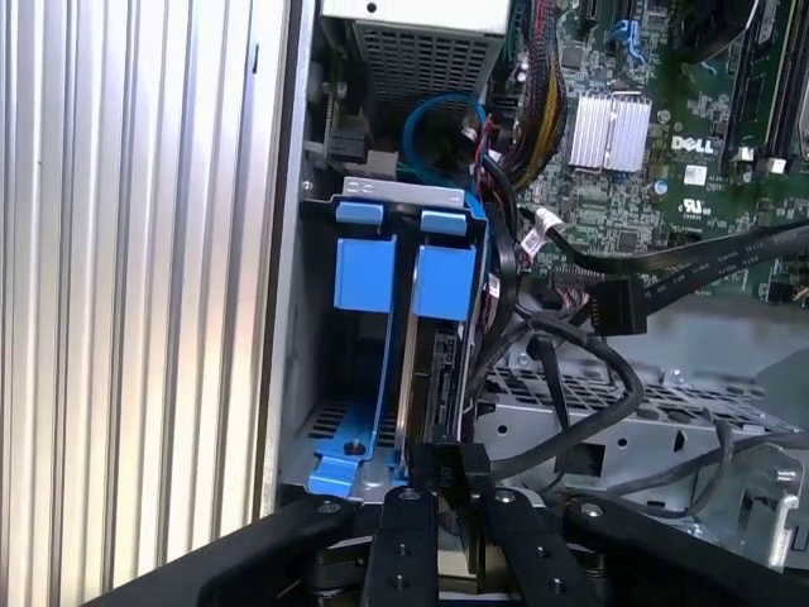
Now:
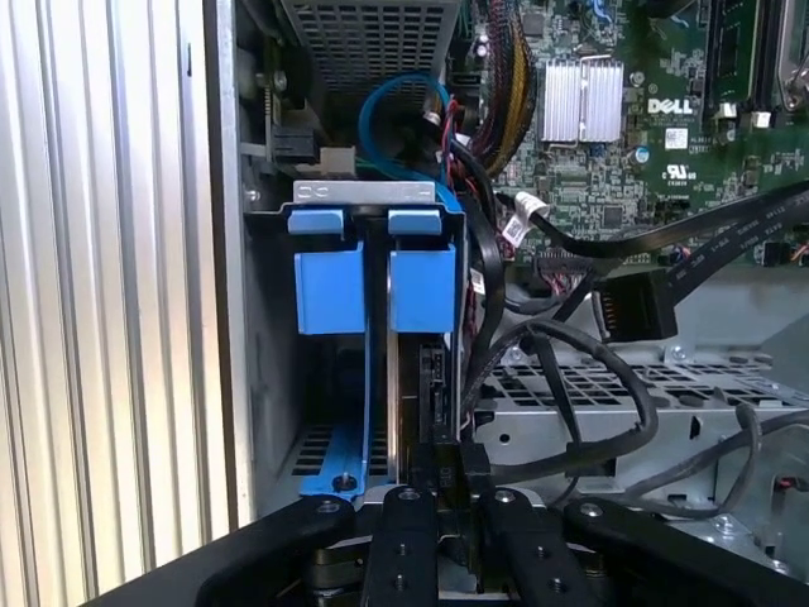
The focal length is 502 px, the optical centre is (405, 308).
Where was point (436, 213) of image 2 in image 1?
[463, 217]
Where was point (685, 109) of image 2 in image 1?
[707, 148]
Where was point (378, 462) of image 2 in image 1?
[386, 433]
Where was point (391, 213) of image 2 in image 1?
[424, 212]
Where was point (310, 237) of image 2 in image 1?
[352, 225]
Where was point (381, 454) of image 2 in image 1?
[389, 427]
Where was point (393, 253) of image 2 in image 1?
[422, 247]
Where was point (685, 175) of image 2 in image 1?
[700, 210]
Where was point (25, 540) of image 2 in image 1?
[57, 476]
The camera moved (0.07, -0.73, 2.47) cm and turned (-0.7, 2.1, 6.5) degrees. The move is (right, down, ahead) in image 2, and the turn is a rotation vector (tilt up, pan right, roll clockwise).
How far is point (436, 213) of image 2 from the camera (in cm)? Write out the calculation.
In image 1: (463, 217)
Lens distortion: small
Without the rotation = (463, 217) rotated by (0.7, -2.1, -6.5) degrees = (434, 206)
Parallax in y = 206 - 213 = -7 px, too small to triangulate
Depth by eye ~ 15.5 cm
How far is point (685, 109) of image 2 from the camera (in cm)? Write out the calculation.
In image 1: (707, 148)
Lens distortion: small
Without the rotation = (707, 148) rotated by (0.7, -2.1, -6.5) degrees = (664, 113)
Parallax in x = 664 - 685 = -21 px
Pixels from centre = 664 - 405 = 259 px
Depth = (focal length * move right - pixels from centre * move ahead) / parallax = (502 * 0.07 - 259 * 2.47) / (-21) = (35.14 - 639.73) / (-21) = -604.59 / (-21) = 28.8 cm
